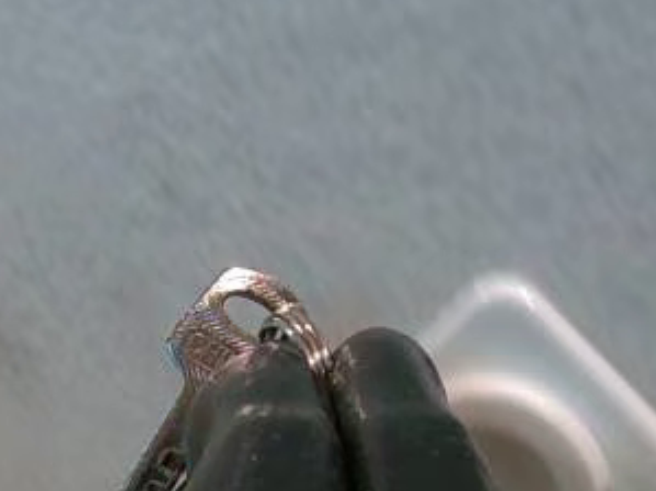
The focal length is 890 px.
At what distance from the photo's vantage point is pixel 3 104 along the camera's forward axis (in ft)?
0.57

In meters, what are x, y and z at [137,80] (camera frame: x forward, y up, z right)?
(0.151, 0.027, -0.032)

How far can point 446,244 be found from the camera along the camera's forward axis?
0.12m

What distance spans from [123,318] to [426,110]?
2.84 inches

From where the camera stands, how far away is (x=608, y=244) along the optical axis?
0.11 meters

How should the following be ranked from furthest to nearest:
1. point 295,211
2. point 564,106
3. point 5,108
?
point 5,108, point 295,211, point 564,106

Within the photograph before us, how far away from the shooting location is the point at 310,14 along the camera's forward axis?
12.9 cm

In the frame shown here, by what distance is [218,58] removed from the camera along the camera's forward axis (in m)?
0.14

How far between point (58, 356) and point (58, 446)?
0.02 meters

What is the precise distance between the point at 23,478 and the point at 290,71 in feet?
0.37

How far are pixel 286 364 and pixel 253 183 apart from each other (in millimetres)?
40

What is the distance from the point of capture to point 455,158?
11.9 cm

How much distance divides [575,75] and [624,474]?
0.156 ft

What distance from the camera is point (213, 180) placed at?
0.14 m

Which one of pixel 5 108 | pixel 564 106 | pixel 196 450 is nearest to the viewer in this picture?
pixel 196 450

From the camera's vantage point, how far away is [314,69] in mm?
130

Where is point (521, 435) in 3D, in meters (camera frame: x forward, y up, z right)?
(0.112, -0.024, 0.024)

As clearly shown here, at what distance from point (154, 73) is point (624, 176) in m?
0.08

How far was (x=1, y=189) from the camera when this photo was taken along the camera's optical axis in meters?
0.18

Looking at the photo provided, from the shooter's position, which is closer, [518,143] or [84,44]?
[518,143]

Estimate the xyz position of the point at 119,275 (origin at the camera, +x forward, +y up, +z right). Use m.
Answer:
(0.161, -0.005, -0.038)

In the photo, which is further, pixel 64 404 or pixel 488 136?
pixel 64 404

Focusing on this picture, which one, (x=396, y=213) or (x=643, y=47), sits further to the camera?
(x=396, y=213)
